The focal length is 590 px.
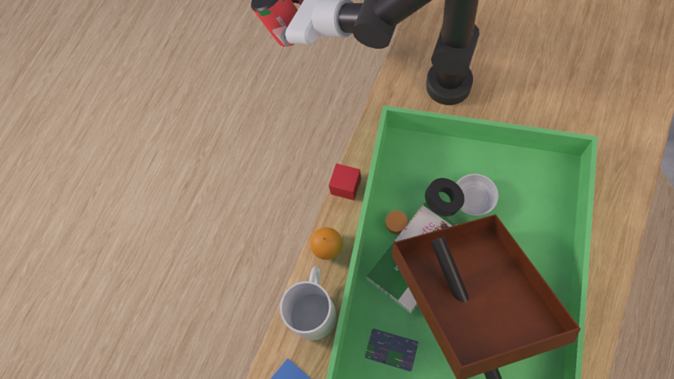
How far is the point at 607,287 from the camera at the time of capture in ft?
3.458

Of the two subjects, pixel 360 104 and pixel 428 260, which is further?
pixel 360 104

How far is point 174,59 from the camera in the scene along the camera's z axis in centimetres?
216.8

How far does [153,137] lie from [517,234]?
1399 mm

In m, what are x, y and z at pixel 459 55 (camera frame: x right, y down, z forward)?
(0.220, -0.240, 1.049)

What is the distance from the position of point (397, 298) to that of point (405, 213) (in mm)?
174

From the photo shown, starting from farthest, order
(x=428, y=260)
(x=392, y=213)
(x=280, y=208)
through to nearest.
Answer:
(x=280, y=208), (x=392, y=213), (x=428, y=260)

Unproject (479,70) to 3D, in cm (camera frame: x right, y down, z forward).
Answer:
(30.0, -25.1, 123.3)

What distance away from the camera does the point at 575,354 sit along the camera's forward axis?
3.133ft

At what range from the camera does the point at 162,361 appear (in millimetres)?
1782

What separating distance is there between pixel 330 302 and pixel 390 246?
0.558ft

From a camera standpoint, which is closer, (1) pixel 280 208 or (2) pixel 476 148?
(2) pixel 476 148

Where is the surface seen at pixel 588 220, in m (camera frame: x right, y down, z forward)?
(0.439, 0.054, 1.024)

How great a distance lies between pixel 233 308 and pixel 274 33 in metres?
0.948

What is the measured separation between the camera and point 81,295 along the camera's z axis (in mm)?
1878

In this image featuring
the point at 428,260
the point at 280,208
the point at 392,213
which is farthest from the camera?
the point at 280,208

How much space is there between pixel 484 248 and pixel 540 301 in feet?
0.443

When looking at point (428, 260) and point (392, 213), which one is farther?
point (392, 213)

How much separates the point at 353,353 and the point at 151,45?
159.4 cm

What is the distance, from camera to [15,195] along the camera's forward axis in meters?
2.028

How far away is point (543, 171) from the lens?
44.84 inches

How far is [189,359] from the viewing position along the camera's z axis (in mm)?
1776
